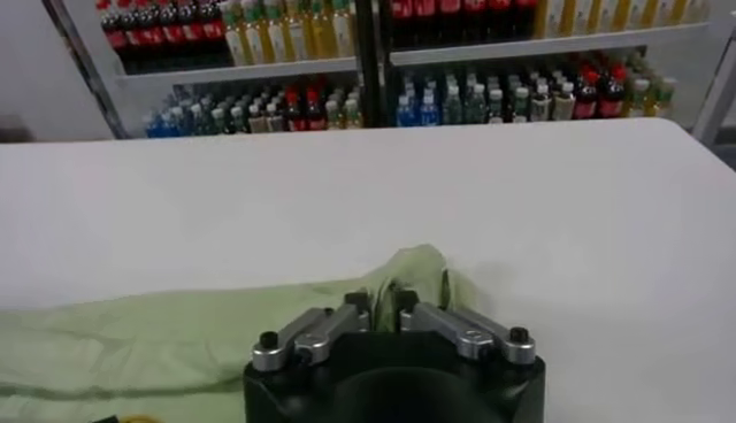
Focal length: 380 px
Operator: how much deeper in the frame is point (x=452, y=108) than point (x=699, y=156)
Robot: 0.816 metres
Operator: Point (x=674, y=284) is how far from the camera?
Robot: 0.304 metres
Operator: Estimate, in the real 3D scene, the distance from point (x=699, y=156) to point (x=452, y=108).
Robot: 0.872 metres
Operator: Find the depth of point (x=613, y=102).
Robot: 1.165 metres
Operator: Point (x=626, y=309) is how far from the camera?
Robot: 0.290 metres
Operator: Work out how far point (x=209, y=31) is from point (x=626, y=309).
Robot: 1.369 metres
